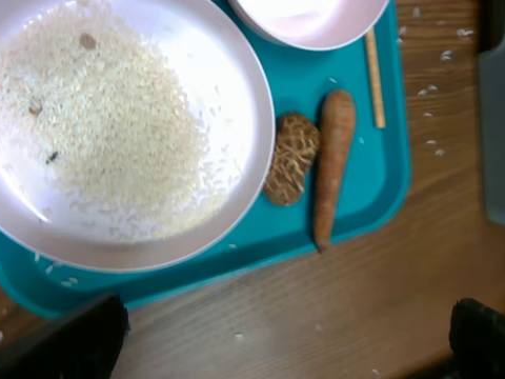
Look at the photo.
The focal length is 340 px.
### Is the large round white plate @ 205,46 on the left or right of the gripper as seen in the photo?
left

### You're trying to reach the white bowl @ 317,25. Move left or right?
right

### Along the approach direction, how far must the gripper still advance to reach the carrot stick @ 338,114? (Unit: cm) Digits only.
17.8

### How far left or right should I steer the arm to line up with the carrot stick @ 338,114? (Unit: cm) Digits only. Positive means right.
+3.6

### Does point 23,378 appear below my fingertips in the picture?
yes

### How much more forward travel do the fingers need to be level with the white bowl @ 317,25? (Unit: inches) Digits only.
8.2

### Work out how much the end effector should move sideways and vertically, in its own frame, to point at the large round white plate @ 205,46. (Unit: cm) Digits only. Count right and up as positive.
-5.6, +5.8

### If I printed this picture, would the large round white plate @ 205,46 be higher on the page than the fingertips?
yes

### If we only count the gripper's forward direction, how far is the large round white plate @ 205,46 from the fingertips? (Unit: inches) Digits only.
7.0

